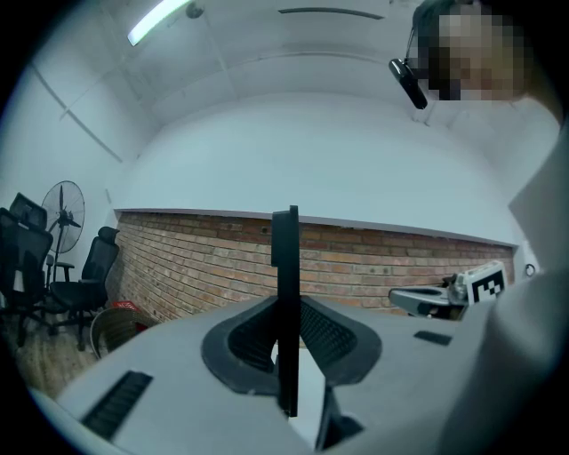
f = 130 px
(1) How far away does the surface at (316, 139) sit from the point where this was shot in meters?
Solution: 0.821
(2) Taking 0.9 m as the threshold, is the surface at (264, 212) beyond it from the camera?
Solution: No.
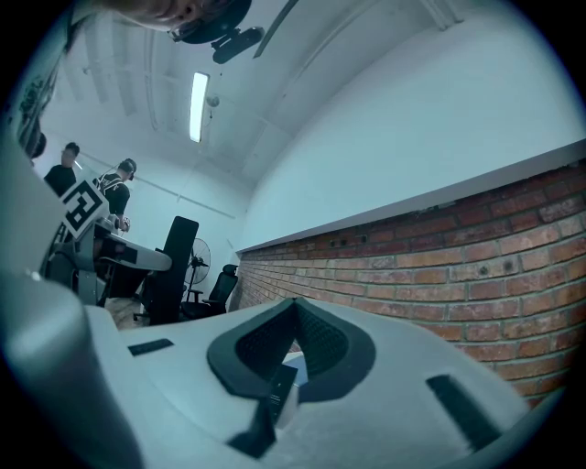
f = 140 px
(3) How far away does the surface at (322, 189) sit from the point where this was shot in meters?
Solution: 0.784
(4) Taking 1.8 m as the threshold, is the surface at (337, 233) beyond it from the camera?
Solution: No.
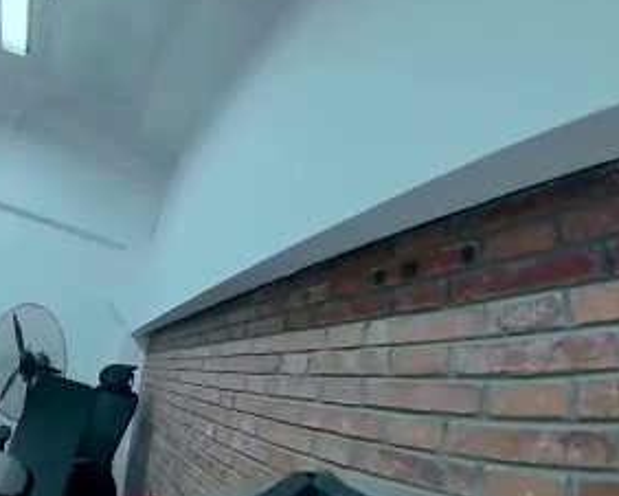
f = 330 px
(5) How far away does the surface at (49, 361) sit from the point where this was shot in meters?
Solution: 1.763
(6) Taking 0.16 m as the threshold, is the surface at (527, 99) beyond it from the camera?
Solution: Yes.
